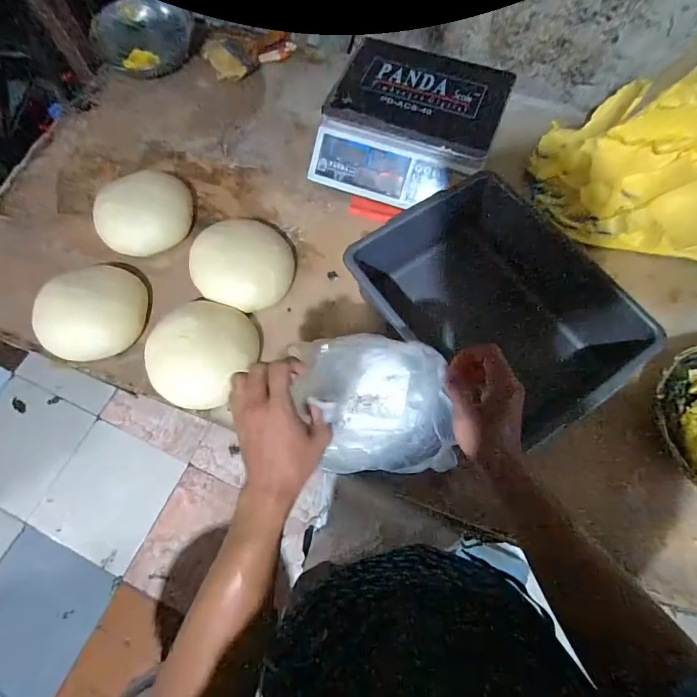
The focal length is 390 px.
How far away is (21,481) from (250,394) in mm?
1563

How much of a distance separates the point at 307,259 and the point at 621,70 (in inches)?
46.49

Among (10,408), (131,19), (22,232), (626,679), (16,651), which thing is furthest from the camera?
(10,408)

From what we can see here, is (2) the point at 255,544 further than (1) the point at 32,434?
No

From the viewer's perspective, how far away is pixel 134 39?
0.971 m

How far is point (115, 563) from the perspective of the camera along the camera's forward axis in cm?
133.0

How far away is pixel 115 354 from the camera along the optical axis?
2.251ft

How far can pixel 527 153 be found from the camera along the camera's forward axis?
81.6 centimetres

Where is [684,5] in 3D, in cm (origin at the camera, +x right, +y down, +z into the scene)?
(84.7, -86.4, 97.7)

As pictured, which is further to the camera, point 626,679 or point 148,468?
point 148,468

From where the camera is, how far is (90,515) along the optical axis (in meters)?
1.369

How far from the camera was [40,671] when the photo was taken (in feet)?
4.407

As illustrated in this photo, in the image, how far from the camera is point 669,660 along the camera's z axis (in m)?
0.324

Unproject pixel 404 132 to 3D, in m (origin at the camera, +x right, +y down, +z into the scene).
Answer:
(0.108, -0.412, 0.740)

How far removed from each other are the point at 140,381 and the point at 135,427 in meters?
0.936

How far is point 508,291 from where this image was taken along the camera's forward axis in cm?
68.7

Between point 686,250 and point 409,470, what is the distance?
71.1 centimetres

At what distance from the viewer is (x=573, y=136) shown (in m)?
0.828

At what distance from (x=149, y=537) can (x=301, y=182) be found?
1245 millimetres

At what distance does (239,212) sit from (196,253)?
0.591 ft

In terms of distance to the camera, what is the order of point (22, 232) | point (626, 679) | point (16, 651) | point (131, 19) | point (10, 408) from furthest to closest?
point (10, 408) → point (16, 651) → point (131, 19) → point (22, 232) → point (626, 679)

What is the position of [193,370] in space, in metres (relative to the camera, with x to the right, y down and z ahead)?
(-0.246, 0.035, 0.616)

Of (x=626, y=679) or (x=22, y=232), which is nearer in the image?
(x=626, y=679)
